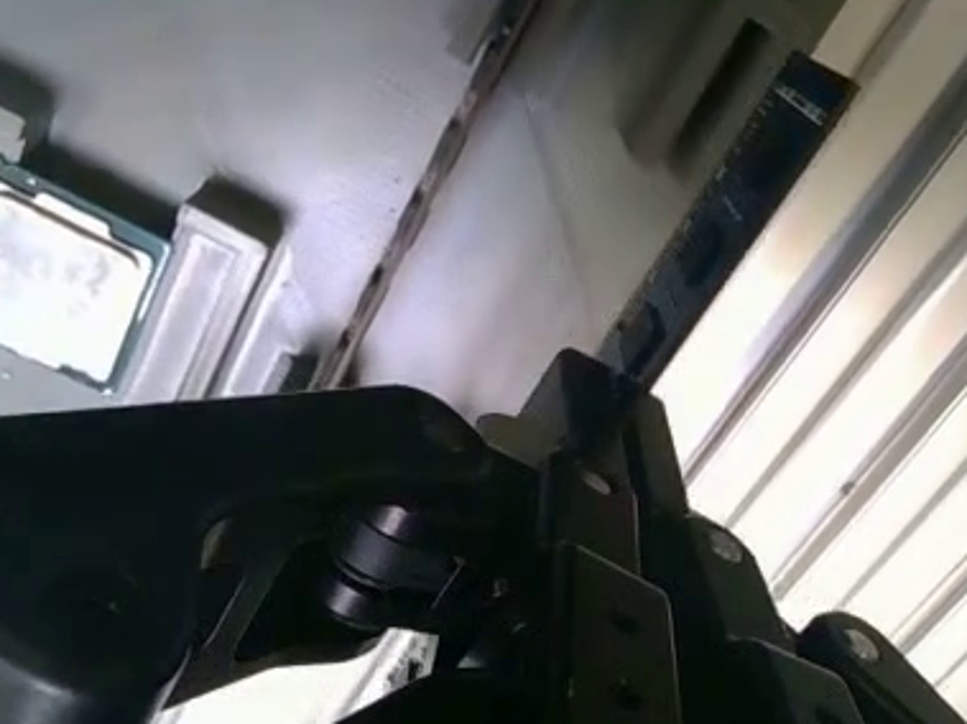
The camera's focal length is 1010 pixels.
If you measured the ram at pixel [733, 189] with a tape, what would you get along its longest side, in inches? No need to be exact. 2 inches.
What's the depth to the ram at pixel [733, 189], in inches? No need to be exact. 5 inches.
